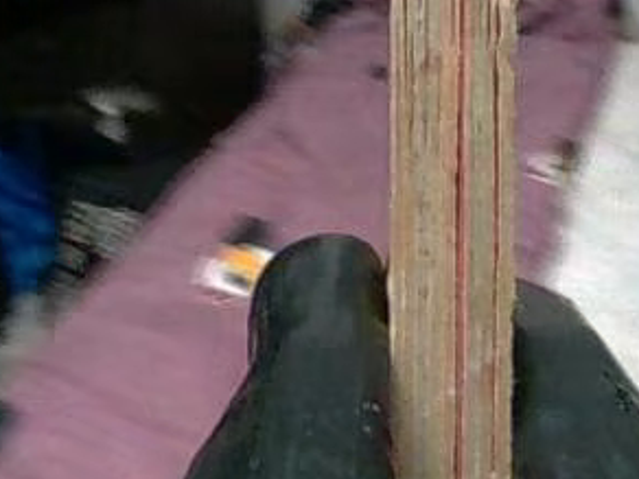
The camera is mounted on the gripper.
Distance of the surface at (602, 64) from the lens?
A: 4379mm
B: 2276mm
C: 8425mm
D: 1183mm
D
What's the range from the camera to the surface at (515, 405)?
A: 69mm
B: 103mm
A
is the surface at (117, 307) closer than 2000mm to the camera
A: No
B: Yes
B
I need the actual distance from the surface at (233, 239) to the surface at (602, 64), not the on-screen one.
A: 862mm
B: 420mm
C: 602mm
C
